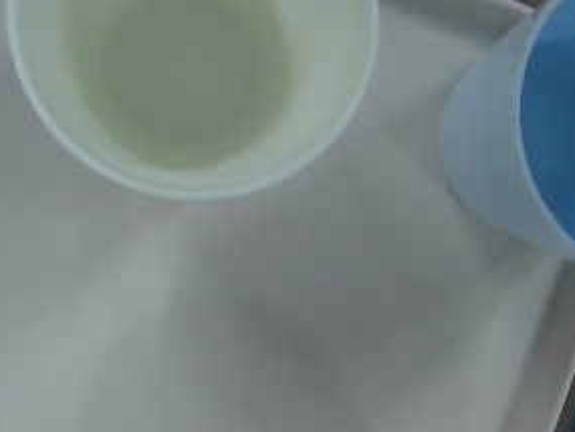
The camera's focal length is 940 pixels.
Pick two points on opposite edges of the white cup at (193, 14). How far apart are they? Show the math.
True size ~ 7.5 cm
Edge pixels: (9, 14), (378, 14)
Apparent size = 378 - 9 = 369 px
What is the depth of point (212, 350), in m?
0.27
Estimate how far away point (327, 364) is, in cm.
27.7
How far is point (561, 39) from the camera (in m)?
0.27
